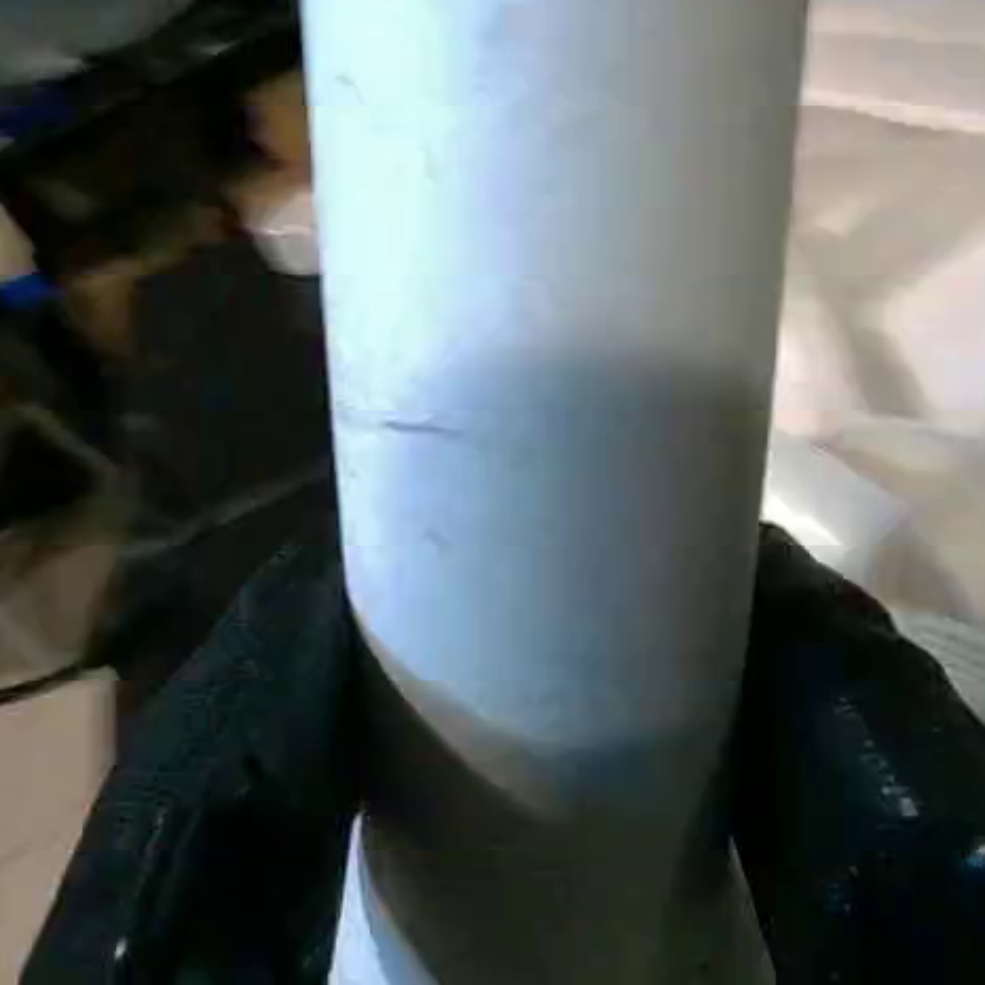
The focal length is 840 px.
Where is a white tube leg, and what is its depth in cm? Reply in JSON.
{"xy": [552, 149], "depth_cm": 6.1}
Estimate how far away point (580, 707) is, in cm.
7.3
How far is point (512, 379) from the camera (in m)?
0.067
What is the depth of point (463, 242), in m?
0.064
